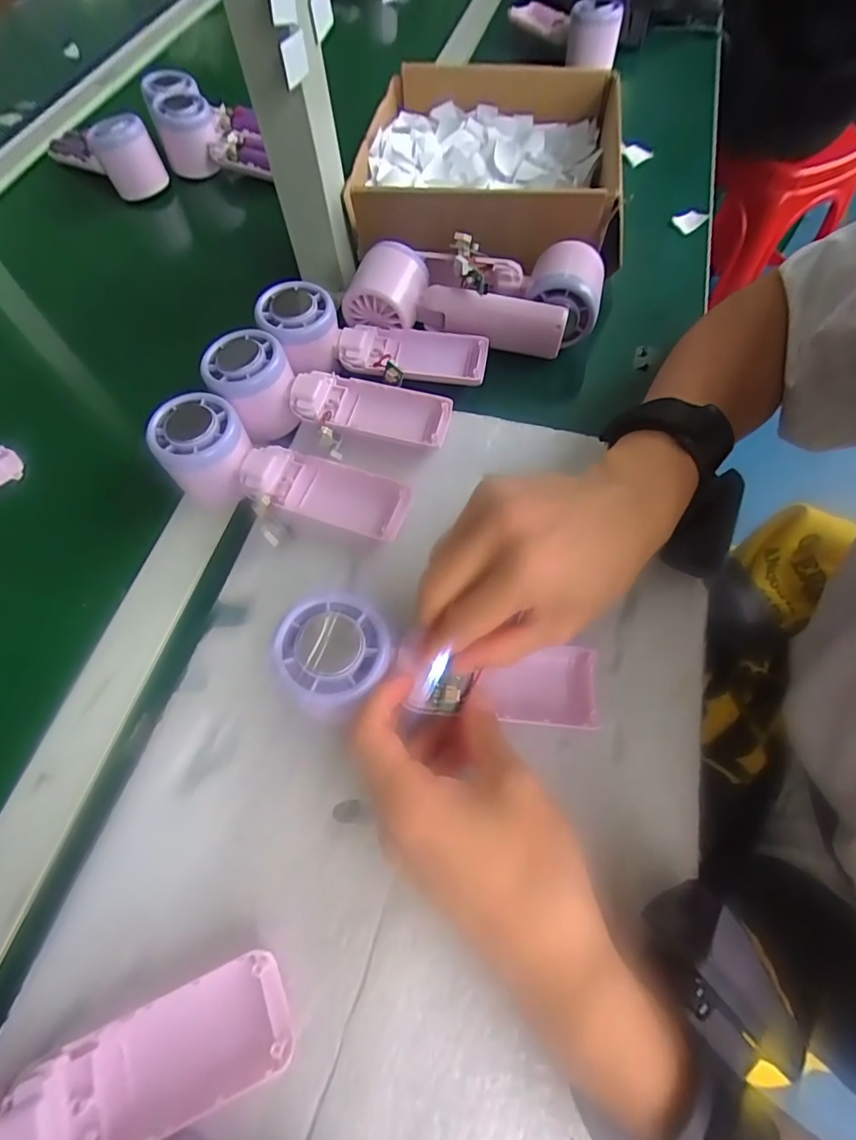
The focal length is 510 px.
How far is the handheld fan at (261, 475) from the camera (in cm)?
33.7
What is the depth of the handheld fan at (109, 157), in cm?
54.5
